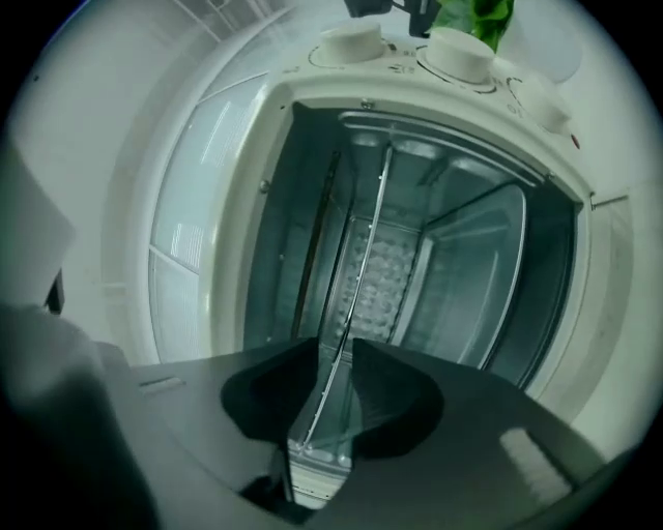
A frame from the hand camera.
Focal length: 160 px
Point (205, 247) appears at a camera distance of 2.7 inches.
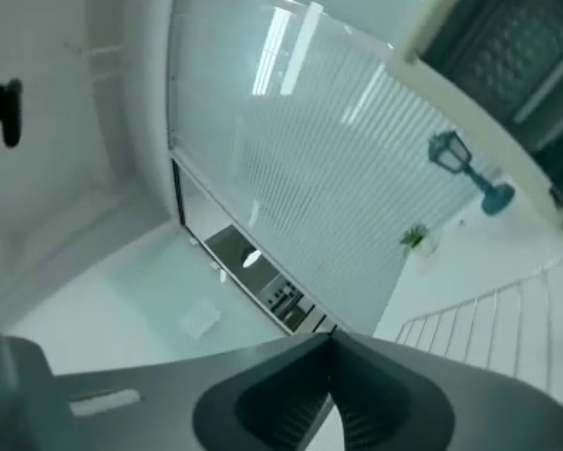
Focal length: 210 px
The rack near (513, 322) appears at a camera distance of 4.8 inches.
